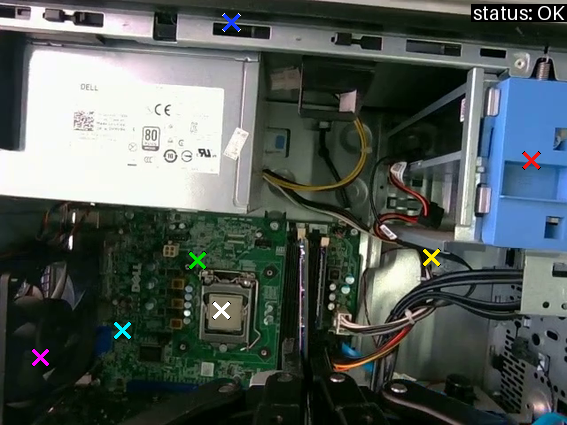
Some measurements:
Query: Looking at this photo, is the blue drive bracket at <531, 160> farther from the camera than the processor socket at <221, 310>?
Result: no
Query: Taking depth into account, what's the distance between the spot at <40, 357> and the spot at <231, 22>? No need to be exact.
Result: Measured point to point, the spot at <40, 357> and the spot at <231, 22> are 219 mm apart.
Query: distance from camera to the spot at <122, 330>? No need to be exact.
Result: The spot at <122, 330> lies at roughly 320 mm from the camera.
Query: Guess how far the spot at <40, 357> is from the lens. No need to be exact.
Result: In camera coordinates, the spot at <40, 357> has a depth of 209 mm.
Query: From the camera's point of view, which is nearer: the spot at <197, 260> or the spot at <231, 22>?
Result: Of the spot at <231, 22> and the spot at <197, 260>, the one nearer the lens is the spot at <231, 22>.
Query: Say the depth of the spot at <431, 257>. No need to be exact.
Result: In camera coordinates, the spot at <431, 257> has a depth of 291 mm.
